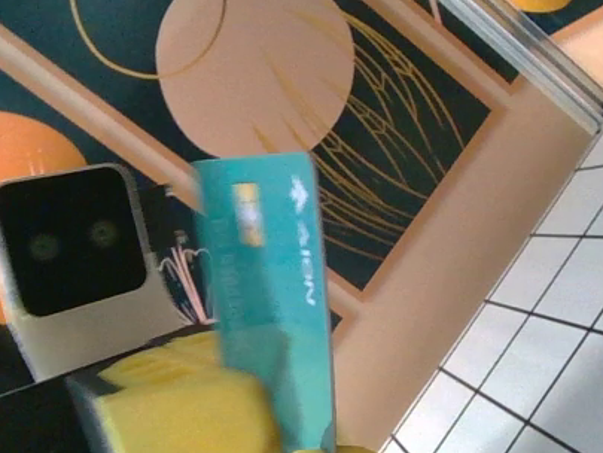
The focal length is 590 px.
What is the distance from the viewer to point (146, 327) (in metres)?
0.188

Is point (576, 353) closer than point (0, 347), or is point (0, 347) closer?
point (0, 347)

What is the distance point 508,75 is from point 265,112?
0.339 m

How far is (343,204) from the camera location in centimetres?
78.0

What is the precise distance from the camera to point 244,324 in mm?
113

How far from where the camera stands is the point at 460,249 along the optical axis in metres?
0.798

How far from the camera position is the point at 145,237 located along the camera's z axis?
194 mm

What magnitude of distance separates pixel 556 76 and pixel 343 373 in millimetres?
492

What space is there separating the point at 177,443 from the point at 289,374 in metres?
0.031

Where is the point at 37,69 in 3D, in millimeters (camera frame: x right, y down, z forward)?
(-317, -188, 726)

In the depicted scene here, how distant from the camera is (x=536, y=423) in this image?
0.491 meters

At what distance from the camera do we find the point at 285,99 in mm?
772

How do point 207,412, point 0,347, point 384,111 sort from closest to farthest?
point 207,412, point 0,347, point 384,111

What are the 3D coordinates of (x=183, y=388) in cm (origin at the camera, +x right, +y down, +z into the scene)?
(-2.4, 3.3, 11.7)

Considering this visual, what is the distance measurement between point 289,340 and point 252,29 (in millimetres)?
719

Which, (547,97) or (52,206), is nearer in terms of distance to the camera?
(52,206)

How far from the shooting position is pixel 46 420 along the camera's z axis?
0.160m

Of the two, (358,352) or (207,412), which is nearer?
(207,412)

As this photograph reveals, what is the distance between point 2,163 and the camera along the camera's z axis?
72.0 cm

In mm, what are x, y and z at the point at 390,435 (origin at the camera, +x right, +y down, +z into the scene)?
(108, 253, 694)

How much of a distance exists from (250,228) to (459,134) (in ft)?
2.452

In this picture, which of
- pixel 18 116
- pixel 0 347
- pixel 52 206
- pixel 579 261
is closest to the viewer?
pixel 52 206

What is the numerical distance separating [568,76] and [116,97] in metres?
0.595
